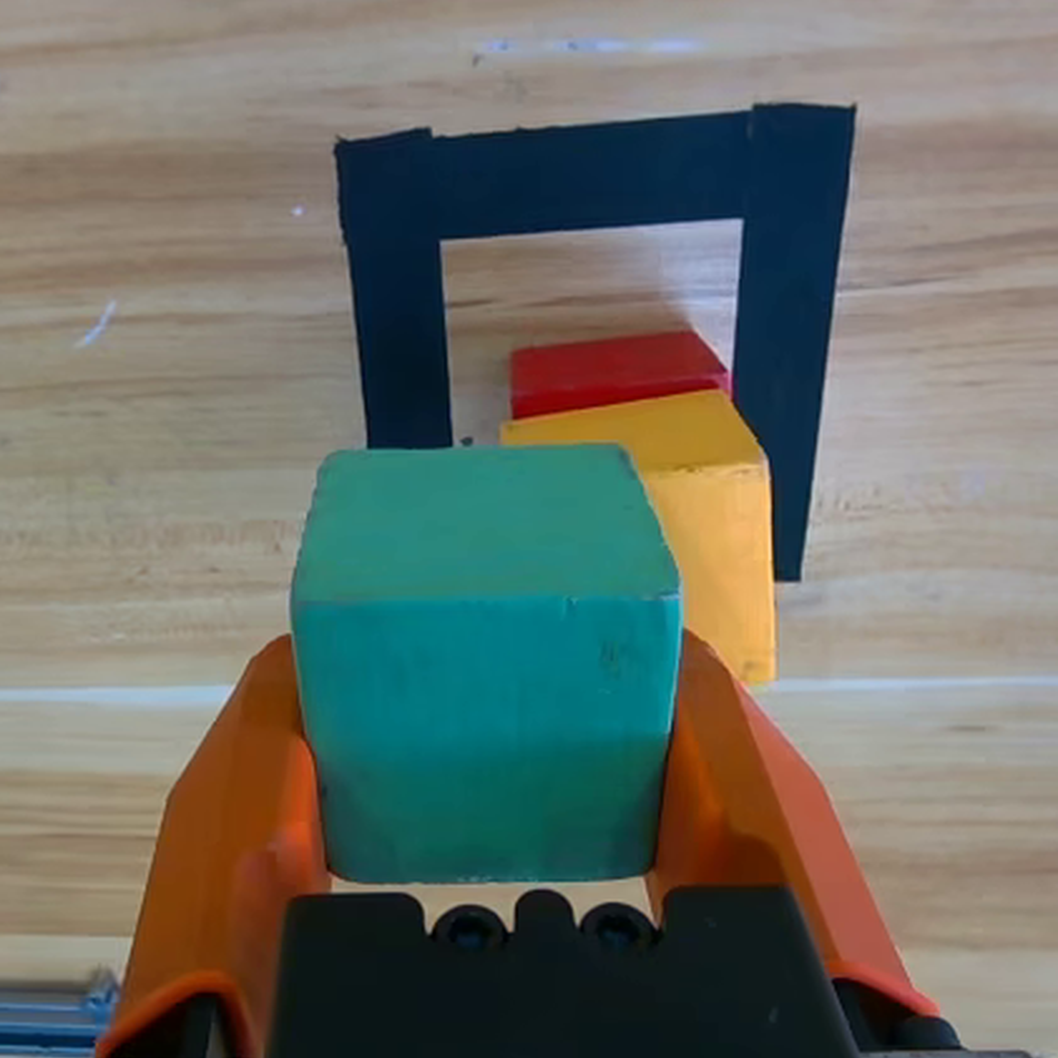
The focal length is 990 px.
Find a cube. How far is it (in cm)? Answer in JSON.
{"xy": [481, 657], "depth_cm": 10.6}
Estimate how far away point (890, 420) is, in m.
0.217
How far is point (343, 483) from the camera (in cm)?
12.5
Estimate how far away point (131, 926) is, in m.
0.308
